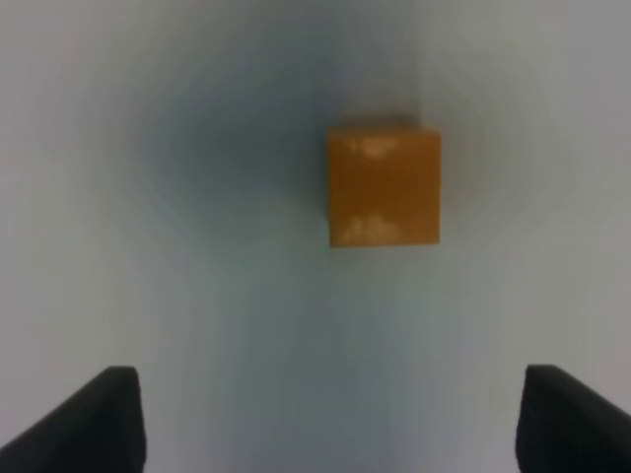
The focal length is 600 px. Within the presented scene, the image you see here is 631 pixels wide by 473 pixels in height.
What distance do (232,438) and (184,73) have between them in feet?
0.564

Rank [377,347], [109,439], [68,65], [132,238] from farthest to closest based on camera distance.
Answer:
1. [377,347]
2. [132,238]
3. [68,65]
4. [109,439]

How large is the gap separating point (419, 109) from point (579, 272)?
4.19 inches

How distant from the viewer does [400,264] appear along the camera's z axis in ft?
0.885

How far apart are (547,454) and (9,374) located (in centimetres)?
24.9

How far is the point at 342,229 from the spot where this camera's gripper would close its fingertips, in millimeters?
97

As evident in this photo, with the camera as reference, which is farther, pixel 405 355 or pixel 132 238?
pixel 405 355

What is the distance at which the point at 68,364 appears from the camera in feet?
0.907

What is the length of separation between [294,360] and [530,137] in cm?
14.5

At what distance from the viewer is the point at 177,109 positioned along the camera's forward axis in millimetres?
245

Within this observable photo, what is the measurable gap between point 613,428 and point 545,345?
0.664 feet

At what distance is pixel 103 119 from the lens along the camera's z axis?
0.802 feet

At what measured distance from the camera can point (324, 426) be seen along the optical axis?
0.294 metres

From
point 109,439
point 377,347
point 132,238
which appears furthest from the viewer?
point 377,347

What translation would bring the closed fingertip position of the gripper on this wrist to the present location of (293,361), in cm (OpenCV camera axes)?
(-1.6, 2.7, 15.8)

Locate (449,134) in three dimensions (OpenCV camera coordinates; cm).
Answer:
(5.4, -4.5, 25.3)

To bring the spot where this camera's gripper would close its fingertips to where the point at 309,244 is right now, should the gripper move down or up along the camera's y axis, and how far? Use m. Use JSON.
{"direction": "up", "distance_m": 0.028}

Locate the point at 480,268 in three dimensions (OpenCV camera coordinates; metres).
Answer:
(0.072, 0.013, 0.272)

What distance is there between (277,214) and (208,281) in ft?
0.144

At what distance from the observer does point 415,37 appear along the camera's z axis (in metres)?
0.241

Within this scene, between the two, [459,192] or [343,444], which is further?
[343,444]

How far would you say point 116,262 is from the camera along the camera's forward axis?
26.3cm

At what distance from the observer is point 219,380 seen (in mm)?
283

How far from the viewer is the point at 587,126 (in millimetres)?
255

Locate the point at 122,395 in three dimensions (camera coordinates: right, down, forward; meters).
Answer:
(-0.036, 0.028, 0.109)

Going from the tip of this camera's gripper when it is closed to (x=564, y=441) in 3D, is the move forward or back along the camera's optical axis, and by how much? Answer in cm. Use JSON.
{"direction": "back", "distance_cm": 1.9}

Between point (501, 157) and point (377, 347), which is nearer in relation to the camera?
point (501, 157)
